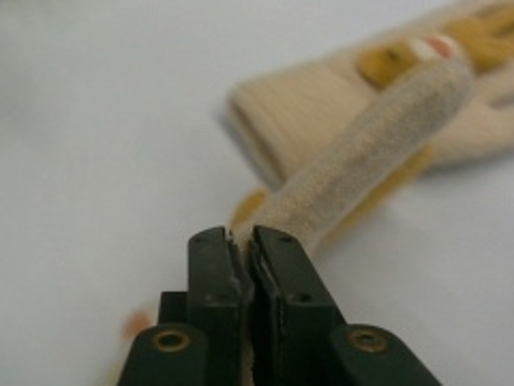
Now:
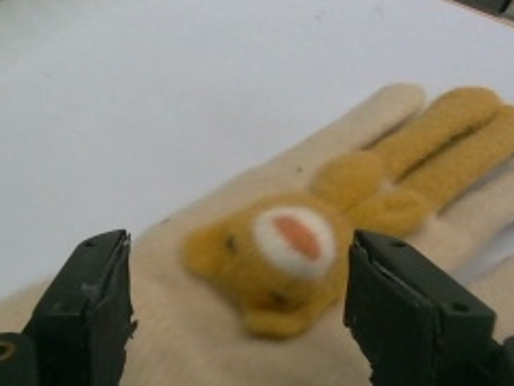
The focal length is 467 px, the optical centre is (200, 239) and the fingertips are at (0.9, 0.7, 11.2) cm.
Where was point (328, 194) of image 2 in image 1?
[452, 37]
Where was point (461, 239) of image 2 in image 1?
out of view
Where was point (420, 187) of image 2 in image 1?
[510, 40]
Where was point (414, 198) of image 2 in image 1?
[506, 44]
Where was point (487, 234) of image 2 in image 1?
out of view
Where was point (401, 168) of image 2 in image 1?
[496, 30]
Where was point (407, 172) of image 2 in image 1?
[501, 33]
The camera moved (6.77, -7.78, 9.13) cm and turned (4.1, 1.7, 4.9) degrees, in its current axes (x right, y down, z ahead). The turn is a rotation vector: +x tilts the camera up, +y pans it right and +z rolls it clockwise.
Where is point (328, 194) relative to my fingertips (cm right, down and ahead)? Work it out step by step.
In image 1: (452, 37)
Lens distortion: small
Without the rotation = (452, 37) rotated by (-4.1, -1.7, -4.9) degrees = (412, 59)
Parallax in y = 59 − 194 = -135 px
Pixels from centre = 59 − 239 = -180 px
Depth = (focal length × move down − pixels from centre × move ahead) / parallax = (467 × (-7.78) − (-180) × 9.13) / (-135) = (-3633.26 − (-1643.4)) / (-135) = -1989.86 / (-135) = 14.7 cm
Right of the camera = (x − centre x) × depth / focal length = (328 − 200) × 14.7 / 467 = 4.0 cm
Down from the camera = (y − centre y) × depth / focal length = (194 − 239) × 14.7 / 467 = -1.4 cm
From the fingertips = (right, down, depth) − fingertips = (4.0, -1.4, 14.7) − (0.9, 0.7, 11.2) = (3.1, -2.1, 3.5) cm
Between the fingers? no
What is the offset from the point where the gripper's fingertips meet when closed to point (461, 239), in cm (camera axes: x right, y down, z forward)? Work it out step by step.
In image 1: out of view, so can't triangulate
Depth by eye ≈ 14.2 cm
Right of the camera = (x − centre x) × depth / focal length = (461 − 200) × 14.2 / 467 = 7.9 cm
Down from the camera = (y − centre y) × depth / focal length = (239 − 239) × 14.2 / 467 = 0.0 cm
From the fingertips = (right, down, depth) − fingertips = (7.9, 0.0, 14.2) − (0.9, 0.7, 11.2) = (7.0, -0.7, 3.0) cm
Between the fingers? no
